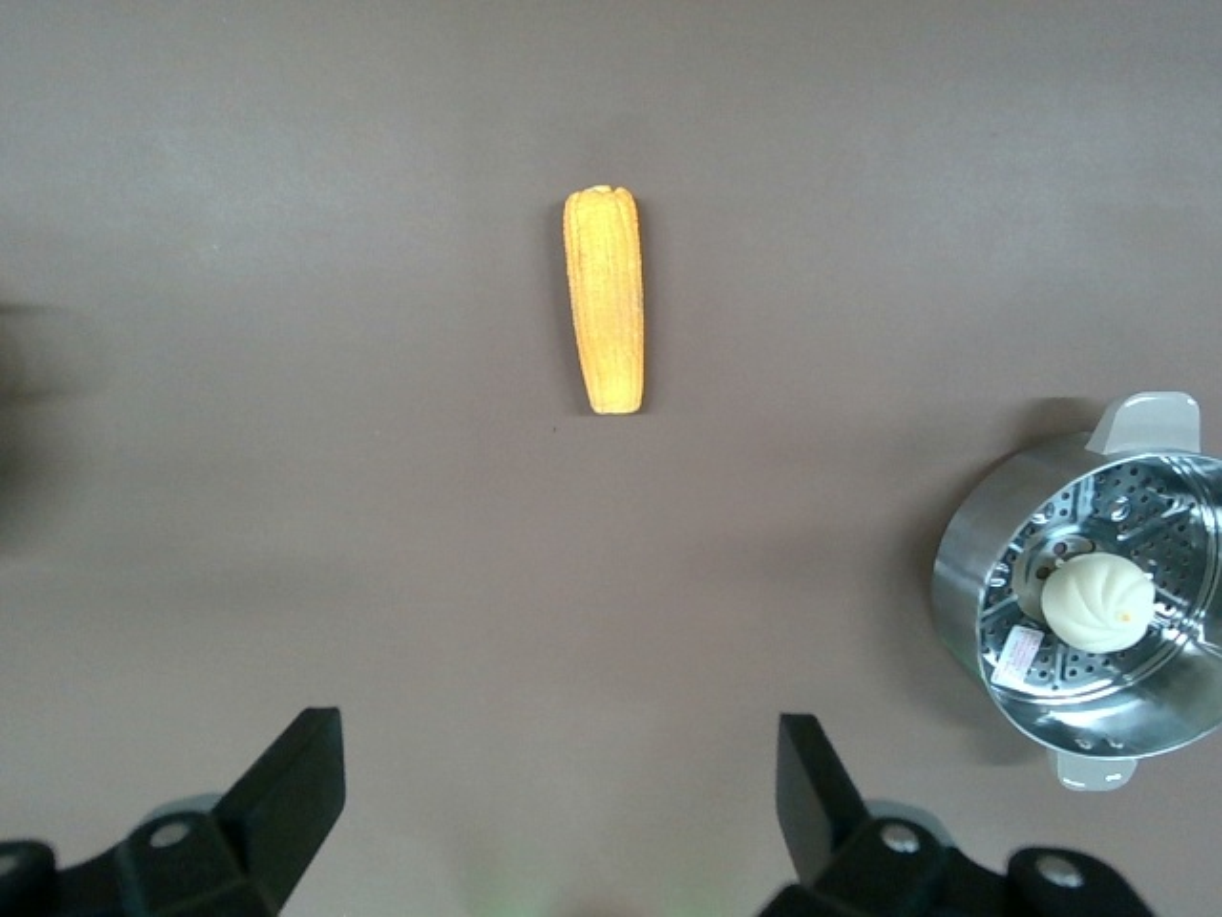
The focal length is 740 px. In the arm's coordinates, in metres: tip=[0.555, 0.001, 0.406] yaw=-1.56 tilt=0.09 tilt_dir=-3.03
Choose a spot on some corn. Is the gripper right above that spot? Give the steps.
Corn: pixel (600, 214)
Spot straight below the gripper: (591, 428)
Error right in the image ≈ 0.009 m
Error up in the image ≈ 0.150 m
Image right, in the arm's axes = (cos(yaw), sin(yaw)) = (cos(-1.56), sin(-1.56)) = (0.011, -1.000)
Image up, in the arm's axes = (-sin(yaw), cos(yaw)) = (1.000, 0.011)
Move = error right * image right + error up * image up = 0.009 * (0.011, -1.000) + 0.150 * (1.000, 0.011) = (0.150, -0.007) m
Goal = tip + move = (0.555, 0.001) + (0.150, -0.007) = (0.705, -0.006) m
Distance to move = sqrt(0.150^2 + (-0.007)^2) = 0.150 m
Lined up (within 0.02 m)? 0.150 >= 0.02, so no
